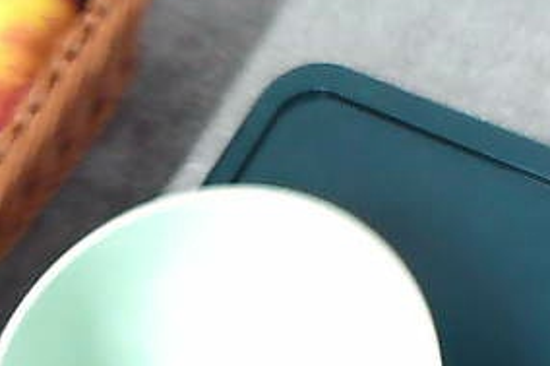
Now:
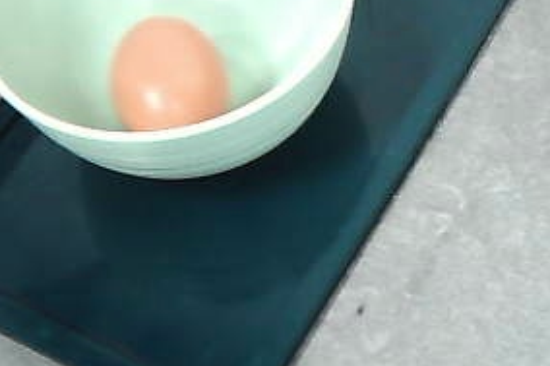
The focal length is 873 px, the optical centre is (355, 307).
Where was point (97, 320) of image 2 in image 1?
out of view
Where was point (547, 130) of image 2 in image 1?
out of view
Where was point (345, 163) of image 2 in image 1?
out of view
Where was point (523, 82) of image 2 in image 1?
out of view
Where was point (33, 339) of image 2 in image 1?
out of view
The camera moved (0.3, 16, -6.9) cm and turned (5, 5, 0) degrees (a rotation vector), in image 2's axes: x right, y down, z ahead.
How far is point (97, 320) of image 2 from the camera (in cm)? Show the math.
Same point in image 1: out of view, so can't triangulate
Depth by eye: about 31.3 cm
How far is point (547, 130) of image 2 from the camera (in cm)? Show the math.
Same point in image 1: out of view, so can't triangulate
Depth by eye: about 34.2 cm
